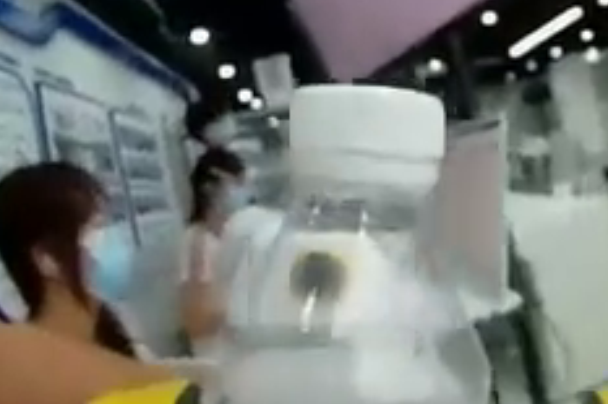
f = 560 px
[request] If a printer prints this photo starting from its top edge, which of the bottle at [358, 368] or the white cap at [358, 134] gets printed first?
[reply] The white cap.
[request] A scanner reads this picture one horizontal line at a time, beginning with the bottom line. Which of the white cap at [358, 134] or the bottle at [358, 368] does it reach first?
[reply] The bottle.
